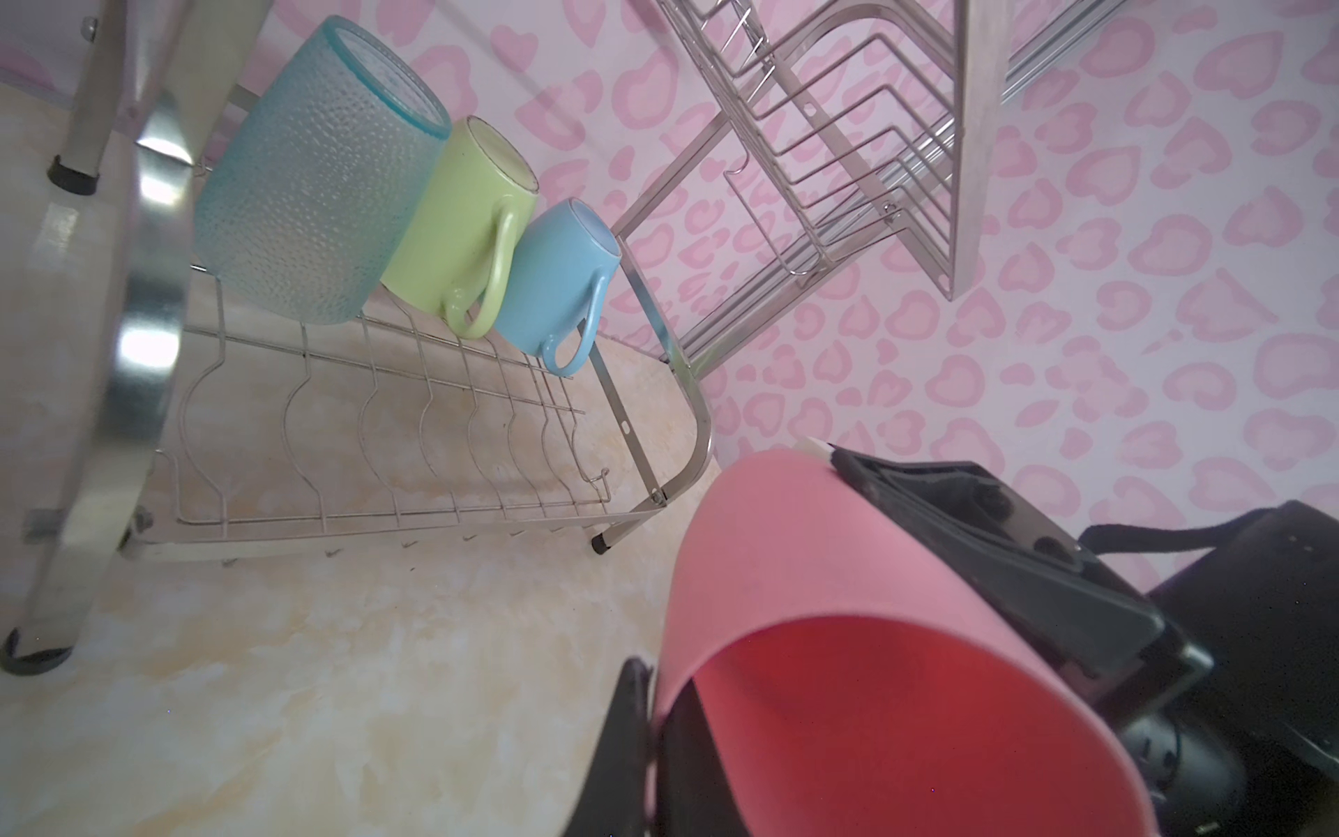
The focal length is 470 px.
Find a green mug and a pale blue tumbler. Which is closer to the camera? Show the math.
Green mug: at (448, 268), depth ~ 30.1 cm
Pale blue tumbler: at (314, 190), depth ~ 20.4 cm
Depths: 20.4 < 30.1
Answer: pale blue tumbler
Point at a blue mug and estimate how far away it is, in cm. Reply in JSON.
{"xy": [565, 259], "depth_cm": 35.1}
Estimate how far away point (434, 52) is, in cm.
35.4
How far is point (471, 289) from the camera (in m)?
0.309
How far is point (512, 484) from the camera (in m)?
0.377
